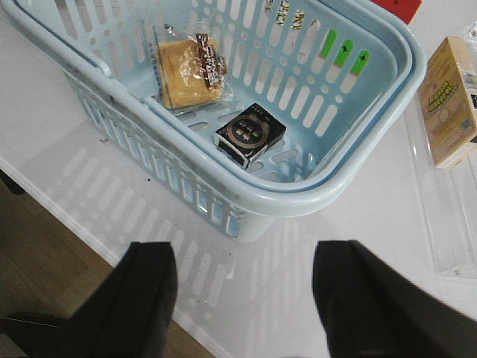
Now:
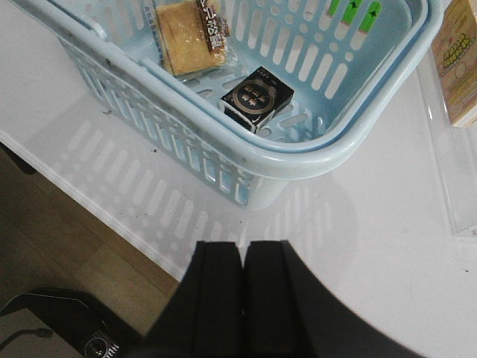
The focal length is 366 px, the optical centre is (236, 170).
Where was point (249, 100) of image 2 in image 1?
[243, 134]
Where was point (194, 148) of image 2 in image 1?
[187, 179]
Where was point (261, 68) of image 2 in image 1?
[255, 104]
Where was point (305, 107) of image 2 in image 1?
[297, 143]
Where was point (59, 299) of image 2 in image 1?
[38, 325]
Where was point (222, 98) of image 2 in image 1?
[217, 132]
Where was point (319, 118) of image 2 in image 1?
[309, 155]
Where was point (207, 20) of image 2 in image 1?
[206, 58]
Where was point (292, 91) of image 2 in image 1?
[284, 127]
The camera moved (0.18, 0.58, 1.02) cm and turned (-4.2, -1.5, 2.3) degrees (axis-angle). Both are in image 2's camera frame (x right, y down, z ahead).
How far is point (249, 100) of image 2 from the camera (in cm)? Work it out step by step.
Same point in image 1: (243, 134)
Lens distortion: small
Corrected for the turn = (243, 134) rotated by (4.2, 1.5, -2.3) degrees = (251, 106)
Parallax in y = 106 - 100 = 6 px, too small to triangulate
Depth by eye ≈ 41.6 cm
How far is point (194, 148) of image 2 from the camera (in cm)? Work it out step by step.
Same point in image 1: (187, 179)
Lens distortion: small
Corrected for the turn = (187, 179) rotated by (4.2, 1.5, -2.3) degrees = (197, 154)
Parallax in y = 154 - 148 = 6 px, too small to triangulate
Depth by eye ≈ 32.4 cm
